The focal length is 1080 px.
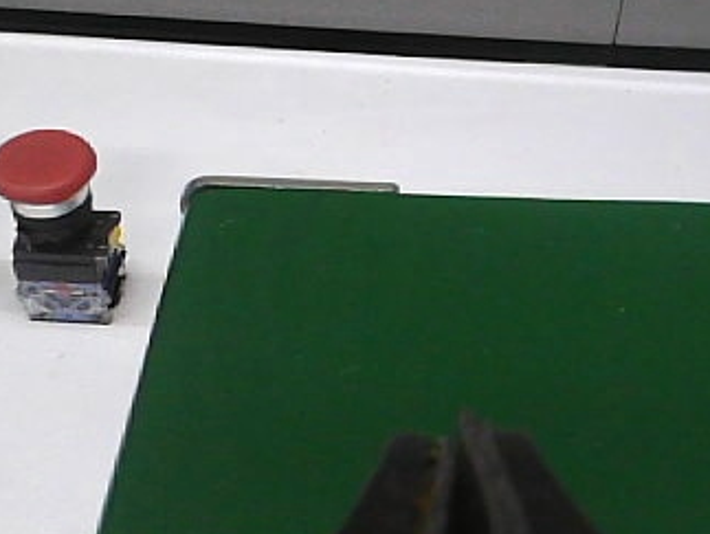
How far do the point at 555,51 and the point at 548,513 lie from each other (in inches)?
20.10

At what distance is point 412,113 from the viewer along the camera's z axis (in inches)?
21.54

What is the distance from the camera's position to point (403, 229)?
1.283 ft

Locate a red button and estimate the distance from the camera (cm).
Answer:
[60, 218], 41.6 cm

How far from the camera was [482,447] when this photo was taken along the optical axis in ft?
0.354

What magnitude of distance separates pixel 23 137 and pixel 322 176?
14.4cm

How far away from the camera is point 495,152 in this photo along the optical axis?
52.5 centimetres

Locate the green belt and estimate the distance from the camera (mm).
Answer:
(669, 374), 342 mm

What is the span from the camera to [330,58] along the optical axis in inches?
22.88

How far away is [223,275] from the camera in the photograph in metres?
0.379

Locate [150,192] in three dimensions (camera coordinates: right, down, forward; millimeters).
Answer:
(-94, -35, 511)

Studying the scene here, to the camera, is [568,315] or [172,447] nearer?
[172,447]

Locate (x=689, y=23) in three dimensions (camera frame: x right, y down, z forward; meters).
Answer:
(0.176, -0.128, 0.554)

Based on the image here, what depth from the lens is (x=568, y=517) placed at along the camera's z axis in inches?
3.64

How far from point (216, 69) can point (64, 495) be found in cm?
25.9

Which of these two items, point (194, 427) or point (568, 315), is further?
point (568, 315)

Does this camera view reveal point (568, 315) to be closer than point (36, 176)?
Yes

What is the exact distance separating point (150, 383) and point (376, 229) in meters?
0.098

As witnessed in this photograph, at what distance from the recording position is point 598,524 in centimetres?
30.5
